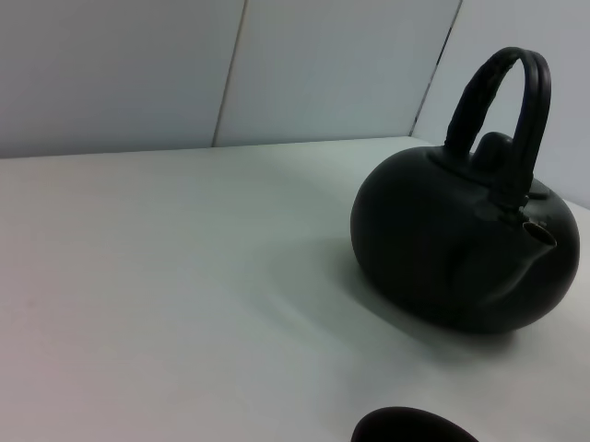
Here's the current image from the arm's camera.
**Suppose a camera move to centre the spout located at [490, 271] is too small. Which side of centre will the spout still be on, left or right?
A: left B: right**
B

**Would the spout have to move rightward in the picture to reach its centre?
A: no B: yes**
A

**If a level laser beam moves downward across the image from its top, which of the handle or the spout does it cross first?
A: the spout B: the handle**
B

